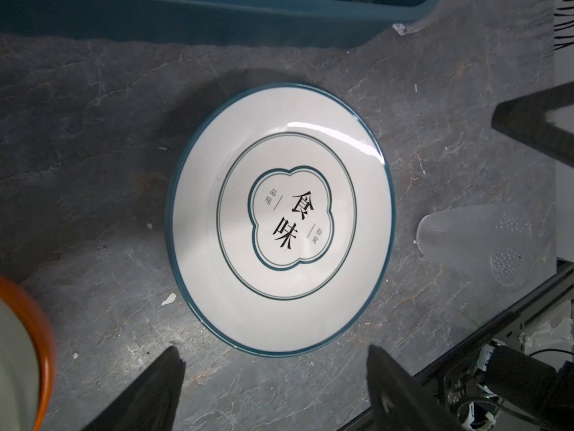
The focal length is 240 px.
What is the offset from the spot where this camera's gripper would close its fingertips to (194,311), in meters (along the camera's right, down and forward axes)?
(-0.056, 0.007, 0.062)

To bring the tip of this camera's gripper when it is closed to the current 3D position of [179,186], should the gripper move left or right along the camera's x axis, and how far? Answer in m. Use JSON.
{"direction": "left", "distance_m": 0.063}

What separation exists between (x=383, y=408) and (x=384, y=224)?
0.574 ft

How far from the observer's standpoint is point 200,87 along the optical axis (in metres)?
0.182

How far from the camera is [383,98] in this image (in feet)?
0.862

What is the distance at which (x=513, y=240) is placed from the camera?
0.240 meters

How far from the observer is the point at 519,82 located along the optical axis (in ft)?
1.239

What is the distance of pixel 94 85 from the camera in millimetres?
151

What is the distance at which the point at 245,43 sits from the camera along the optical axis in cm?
19.5

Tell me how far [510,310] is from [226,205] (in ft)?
1.582

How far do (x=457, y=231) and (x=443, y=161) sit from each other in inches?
3.94

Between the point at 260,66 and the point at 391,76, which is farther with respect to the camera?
the point at 391,76

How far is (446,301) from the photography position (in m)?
0.329

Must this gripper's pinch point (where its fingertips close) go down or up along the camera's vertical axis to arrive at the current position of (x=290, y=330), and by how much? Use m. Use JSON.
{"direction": "down", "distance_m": 0.036}

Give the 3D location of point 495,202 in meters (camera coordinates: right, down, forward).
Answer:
(0.303, -0.017, 0.368)

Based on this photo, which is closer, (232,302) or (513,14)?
(232,302)

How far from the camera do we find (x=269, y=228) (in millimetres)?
201

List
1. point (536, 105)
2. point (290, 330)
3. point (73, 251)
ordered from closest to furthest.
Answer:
1. point (536, 105)
2. point (73, 251)
3. point (290, 330)

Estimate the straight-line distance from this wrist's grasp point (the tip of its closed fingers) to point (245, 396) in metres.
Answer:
0.155

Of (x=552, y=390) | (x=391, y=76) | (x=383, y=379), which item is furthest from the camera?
(x=552, y=390)

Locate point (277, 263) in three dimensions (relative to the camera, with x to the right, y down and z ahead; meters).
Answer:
(-0.008, 0.039, 0.205)

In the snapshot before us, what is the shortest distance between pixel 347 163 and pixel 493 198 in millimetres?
282

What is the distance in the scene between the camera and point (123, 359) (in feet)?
0.542

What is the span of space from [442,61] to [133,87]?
13.15 inches

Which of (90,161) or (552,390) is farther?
(552,390)

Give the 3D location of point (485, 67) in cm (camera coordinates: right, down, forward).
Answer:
(26.4, -18.5, 33.9)
